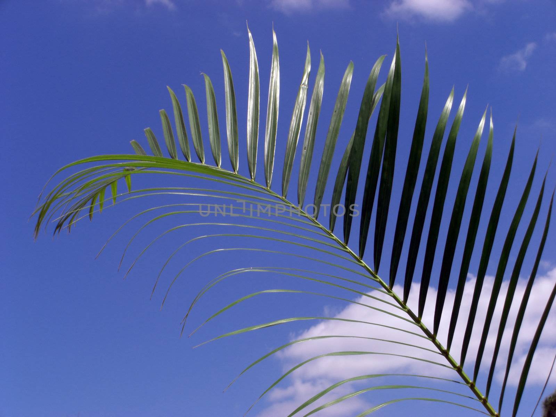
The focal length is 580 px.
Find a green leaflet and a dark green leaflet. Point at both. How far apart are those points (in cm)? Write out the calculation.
Green leaflet: at (471, 235), depth ≈ 103.8 cm
Dark green leaflet: at (410, 176), depth ≈ 108.0 cm
Offset across the image ≈ 14.7 cm
Depth offset = 108.0 - 103.8 = 4.2 cm
Total distance = √(offset across the image² + depth offset²) = √(14.7² + 4.2²) = 15.3 cm
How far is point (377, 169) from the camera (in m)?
1.116
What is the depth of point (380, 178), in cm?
112.0
